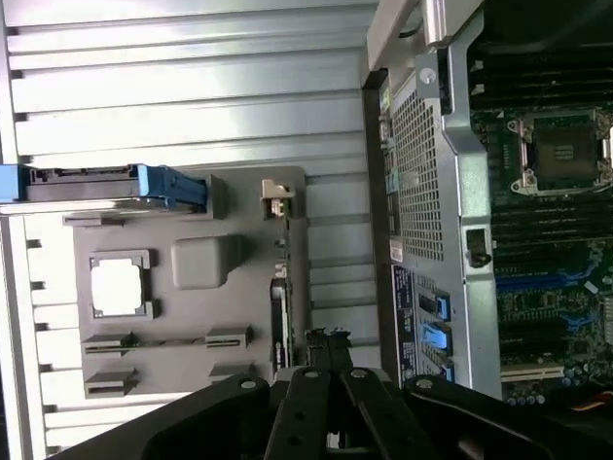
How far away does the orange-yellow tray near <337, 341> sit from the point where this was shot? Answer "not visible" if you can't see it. not visible
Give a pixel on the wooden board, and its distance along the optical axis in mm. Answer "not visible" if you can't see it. not visible
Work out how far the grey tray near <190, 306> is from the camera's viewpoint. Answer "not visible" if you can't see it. 361 mm.
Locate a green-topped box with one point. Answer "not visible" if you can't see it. not visible
